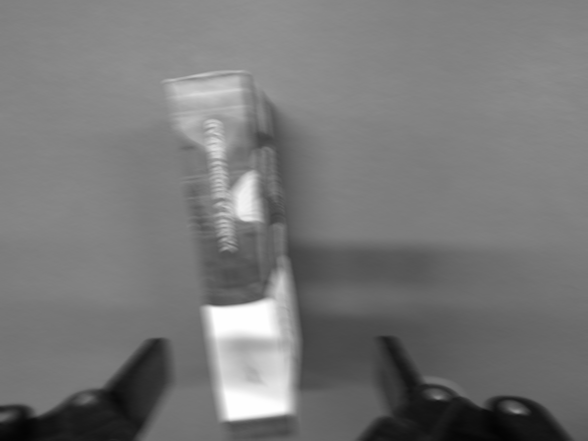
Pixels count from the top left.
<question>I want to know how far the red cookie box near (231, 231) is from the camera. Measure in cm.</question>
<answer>19.1</answer>
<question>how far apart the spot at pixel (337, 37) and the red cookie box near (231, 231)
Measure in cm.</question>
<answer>17.8</answer>
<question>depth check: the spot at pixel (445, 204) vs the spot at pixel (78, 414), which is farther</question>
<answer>spot at pixel (445, 204)</answer>
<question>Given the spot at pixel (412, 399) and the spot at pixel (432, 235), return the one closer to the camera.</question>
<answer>spot at pixel (412, 399)</answer>
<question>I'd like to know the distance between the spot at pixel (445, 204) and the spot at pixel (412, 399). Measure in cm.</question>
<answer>22.0</answer>
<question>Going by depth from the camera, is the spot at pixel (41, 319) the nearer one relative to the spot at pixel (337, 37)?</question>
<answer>No</answer>
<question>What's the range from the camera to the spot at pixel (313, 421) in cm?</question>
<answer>32.9</answer>
